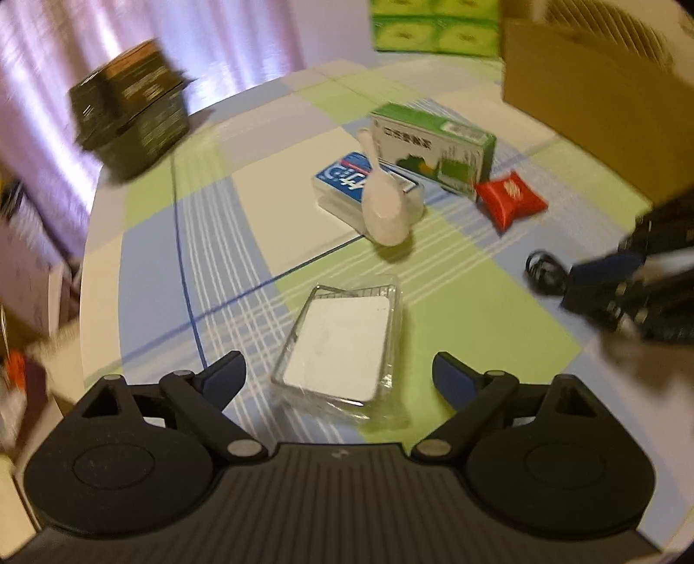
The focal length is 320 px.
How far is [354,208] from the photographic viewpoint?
24.4 cm

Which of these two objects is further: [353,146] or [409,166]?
[353,146]

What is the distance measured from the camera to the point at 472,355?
18.5cm

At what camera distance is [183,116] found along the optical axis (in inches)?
16.65

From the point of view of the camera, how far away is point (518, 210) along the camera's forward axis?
9.20 inches

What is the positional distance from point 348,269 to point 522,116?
33.8cm

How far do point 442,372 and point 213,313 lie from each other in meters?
0.173

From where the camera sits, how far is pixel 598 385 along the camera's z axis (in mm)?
151

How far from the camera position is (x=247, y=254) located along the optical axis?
0.862ft

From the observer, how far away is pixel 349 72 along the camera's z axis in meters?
0.495

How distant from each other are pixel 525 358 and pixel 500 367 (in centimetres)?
1.9

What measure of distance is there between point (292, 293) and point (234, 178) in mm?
179

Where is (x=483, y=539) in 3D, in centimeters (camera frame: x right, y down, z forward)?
(2.2, 4.1, 3.5)

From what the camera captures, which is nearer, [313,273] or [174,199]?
[313,273]

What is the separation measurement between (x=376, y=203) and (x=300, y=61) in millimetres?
1396

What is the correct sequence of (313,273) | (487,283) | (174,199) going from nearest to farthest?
(487,283) → (313,273) → (174,199)

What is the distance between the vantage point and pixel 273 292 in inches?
9.29

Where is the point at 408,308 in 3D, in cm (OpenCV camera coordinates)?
(4.5, 2.0, 21.2)

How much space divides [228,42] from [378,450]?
1493 millimetres

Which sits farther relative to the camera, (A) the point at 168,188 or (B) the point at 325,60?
(B) the point at 325,60

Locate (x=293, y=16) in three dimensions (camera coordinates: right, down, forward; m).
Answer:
(-0.202, -1.111, 1.037)

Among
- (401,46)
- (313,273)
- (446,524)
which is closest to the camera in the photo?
(446,524)

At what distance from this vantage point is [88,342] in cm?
23.1
